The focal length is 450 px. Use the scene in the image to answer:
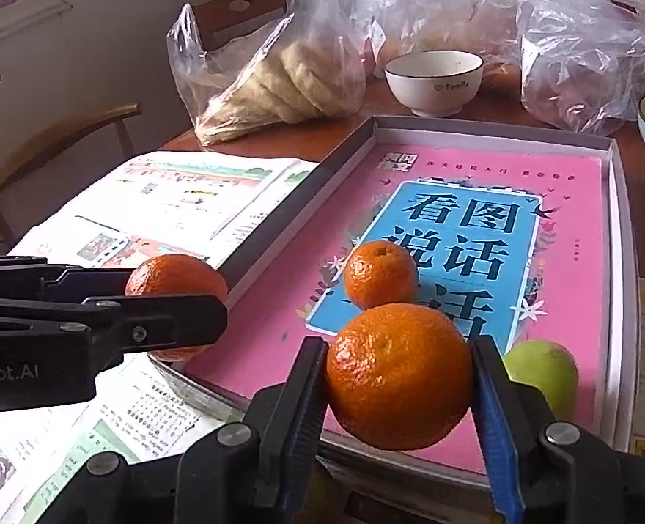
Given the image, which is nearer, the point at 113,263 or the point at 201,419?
the point at 201,419

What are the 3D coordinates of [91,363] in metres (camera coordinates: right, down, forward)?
(-0.060, 0.026, 0.102)

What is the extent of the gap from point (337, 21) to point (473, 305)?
1.254ft

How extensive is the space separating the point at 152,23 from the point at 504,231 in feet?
3.973

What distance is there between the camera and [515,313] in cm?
23.2

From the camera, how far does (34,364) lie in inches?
3.56

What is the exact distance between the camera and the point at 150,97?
1163mm

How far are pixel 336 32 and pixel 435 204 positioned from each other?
27.2cm

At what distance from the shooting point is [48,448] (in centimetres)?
22.7

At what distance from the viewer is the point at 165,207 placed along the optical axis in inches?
17.02

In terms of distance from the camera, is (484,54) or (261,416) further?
(484,54)

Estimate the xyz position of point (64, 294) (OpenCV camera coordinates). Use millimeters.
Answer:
(-109, 15, 167)

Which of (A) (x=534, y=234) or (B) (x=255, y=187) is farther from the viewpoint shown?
(B) (x=255, y=187)

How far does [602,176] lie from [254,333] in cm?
29.5

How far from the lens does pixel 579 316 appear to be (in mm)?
218

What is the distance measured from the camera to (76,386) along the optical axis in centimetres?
9.8

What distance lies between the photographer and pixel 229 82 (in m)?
0.501

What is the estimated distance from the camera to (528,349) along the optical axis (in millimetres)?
170

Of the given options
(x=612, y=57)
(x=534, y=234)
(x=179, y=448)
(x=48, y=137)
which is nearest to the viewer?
(x=179, y=448)

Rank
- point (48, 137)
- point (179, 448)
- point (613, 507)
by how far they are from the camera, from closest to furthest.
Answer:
point (613, 507) → point (179, 448) → point (48, 137)

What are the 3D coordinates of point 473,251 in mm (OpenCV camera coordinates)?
(96, -6, 278)

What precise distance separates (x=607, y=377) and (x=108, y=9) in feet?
4.226

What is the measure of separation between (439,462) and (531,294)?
0.116 meters
